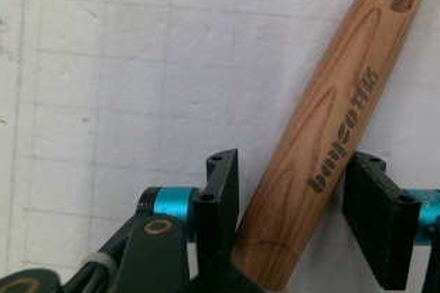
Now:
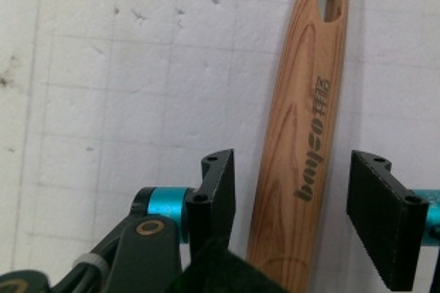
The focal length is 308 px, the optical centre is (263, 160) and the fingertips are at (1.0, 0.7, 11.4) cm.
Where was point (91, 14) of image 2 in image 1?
out of view
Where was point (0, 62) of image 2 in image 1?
out of view
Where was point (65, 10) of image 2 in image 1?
out of view
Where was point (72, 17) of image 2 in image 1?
out of view
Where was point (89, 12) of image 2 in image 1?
out of view
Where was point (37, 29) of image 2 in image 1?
out of view
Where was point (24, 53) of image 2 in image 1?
[12, 16]
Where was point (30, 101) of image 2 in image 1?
[20, 68]
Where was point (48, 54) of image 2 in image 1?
[38, 18]
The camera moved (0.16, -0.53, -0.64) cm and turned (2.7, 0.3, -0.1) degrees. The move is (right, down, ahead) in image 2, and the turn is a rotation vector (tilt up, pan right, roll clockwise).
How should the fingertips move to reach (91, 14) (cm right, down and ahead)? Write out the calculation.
Match in image 1: out of view, so can't triangulate
Estimated depth ≈ 11.9 cm
Right of the camera = (x − centre x) × depth ÷ focal length = (91 − 263) × 11.9 ÷ 308 = -6.6 cm
Down from the camera = (y − centre y) × depth ÷ focal length = (14 − 160) × 11.9 ÷ 308 = -5.6 cm
From the fingertips = (right, down, depth) − fingertips = (-6.6, -5.6, 11.9) − (1.0, 0.7, 11.4) = (-7.6, -6.3, 0.5) cm
Between the fingers? no
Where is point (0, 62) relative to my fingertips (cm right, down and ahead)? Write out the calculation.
Match in image 1: out of view, so can't triangulate
Estimated depth ≈ 11.9 cm
Right of the camera = (x − centre x) × depth ÷ focal length = (0 − 263) × 11.9 ÷ 308 = -10.2 cm
Down from the camera = (y − centre y) × depth ÷ focal length = (62 − 160) × 11.9 ÷ 308 = -3.8 cm
From the fingertips = (right, down, depth) − fingertips = (-10.2, -3.8, 11.9) − (1.0, 0.7, 11.4) = (-11.2, -4.5, 0.5) cm
Between the fingers? no
